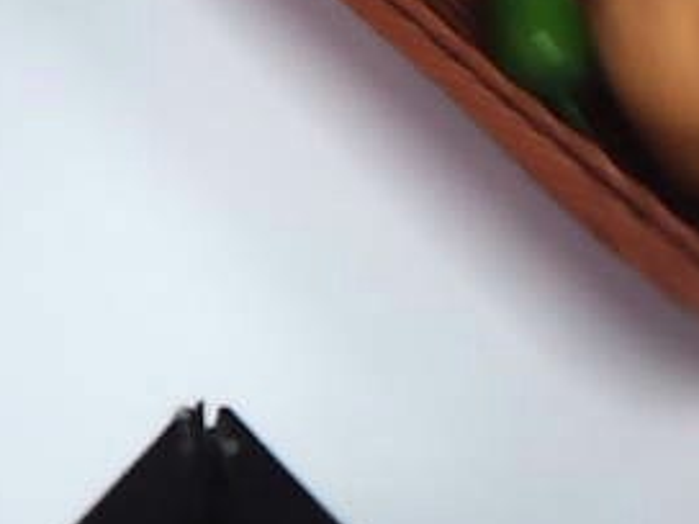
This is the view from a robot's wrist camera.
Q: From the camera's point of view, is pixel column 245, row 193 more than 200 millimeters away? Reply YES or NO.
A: YES
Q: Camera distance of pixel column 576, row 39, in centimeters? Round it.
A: 38 centimeters
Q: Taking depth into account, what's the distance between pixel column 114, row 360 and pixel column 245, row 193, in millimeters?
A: 74 millimeters
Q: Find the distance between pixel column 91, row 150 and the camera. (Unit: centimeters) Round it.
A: 41 centimeters
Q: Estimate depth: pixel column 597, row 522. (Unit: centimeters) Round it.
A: 33 centimeters
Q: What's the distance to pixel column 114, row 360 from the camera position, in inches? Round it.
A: 14 inches
